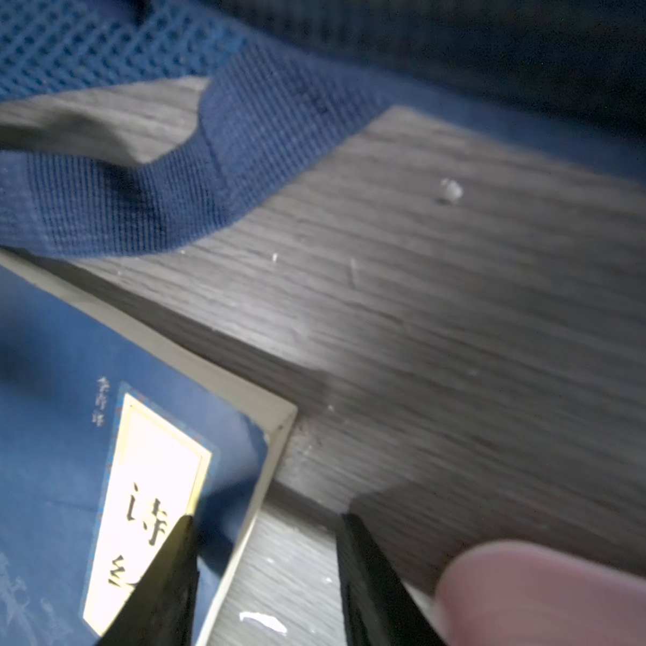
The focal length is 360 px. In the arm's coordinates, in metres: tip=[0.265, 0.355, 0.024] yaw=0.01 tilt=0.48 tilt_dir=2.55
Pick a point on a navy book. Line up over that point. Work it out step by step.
Navy book: pixel (104, 436)
Spot straight below the gripper: (289, 513)
Offset right in the image ≈ -0.051 m
Offset up in the image ≈ 0.020 m
Image right, in the arm's axes = (cos(yaw), sin(yaw)) = (cos(0.01), sin(0.01)) = (1.000, 0.010)
Image up, in the arm's axes = (-sin(yaw), cos(yaw)) = (-0.010, 1.000)
Move = offset right * image right + offset up * image up = -0.051 * (1.000, 0.010) + 0.020 * (-0.010, 1.000) = (-0.051, 0.019) m
Target = tip + move = (0.265, 0.355) + (-0.051, 0.019) = (0.214, 0.374) m
Distance to move = sqrt((-0.051)^2 + 0.019^2) = 0.054 m
Lined up before the move (within 0.02 m)? 0.054 >= 0.02, so no
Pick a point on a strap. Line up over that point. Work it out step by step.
Strap: pixel (53, 205)
Spot straight below the gripper: (289, 513)
Offset right in the image ≈ -0.057 m
Offset up in the image ≈ 0.079 m
Image right, in the arm's axes = (cos(yaw), sin(yaw)) = (cos(0.01), sin(0.01)) = (1.000, 0.010)
Image up, in the arm's axes = (-sin(yaw), cos(yaw)) = (-0.010, 1.000)
Move = offset right * image right + offset up * image up = -0.057 * (1.000, 0.010) + 0.079 * (-0.010, 1.000) = (-0.058, 0.078) m
Target = tip + move = (0.265, 0.355) + (-0.058, 0.078) = (0.207, 0.433) m
Distance to move = sqrt((-0.058)^2 + 0.078^2) = 0.097 m
Lined up before the move (within 0.02 m)? 0.097 >= 0.02, so no
